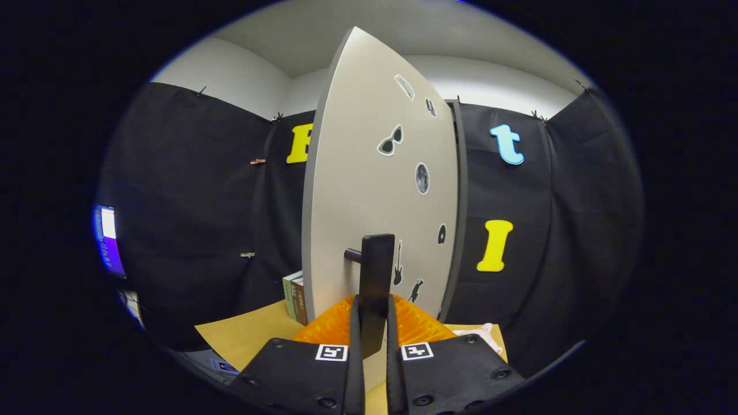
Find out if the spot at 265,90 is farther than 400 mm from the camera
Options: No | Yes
Yes
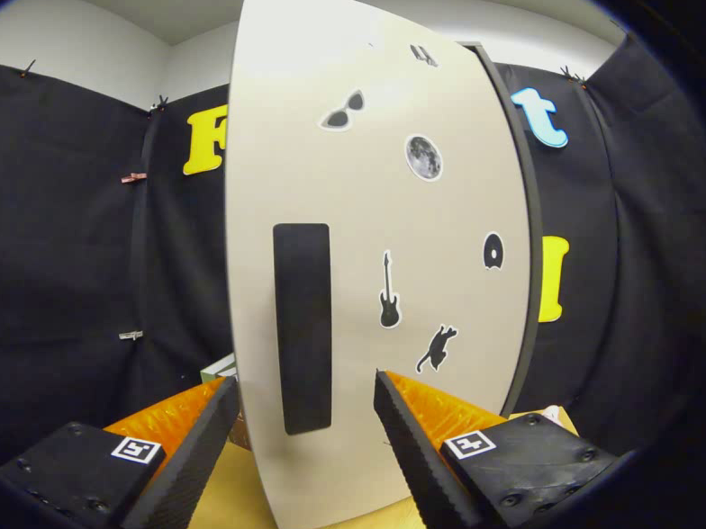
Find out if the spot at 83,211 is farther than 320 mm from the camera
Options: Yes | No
Yes
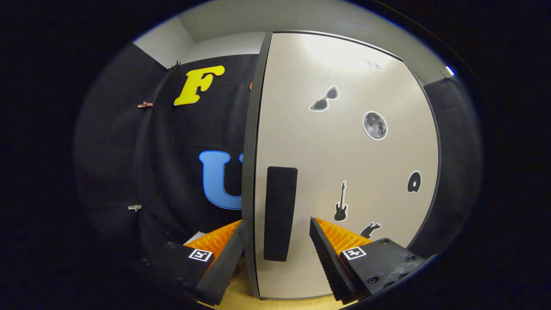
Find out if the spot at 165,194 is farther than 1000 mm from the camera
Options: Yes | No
No
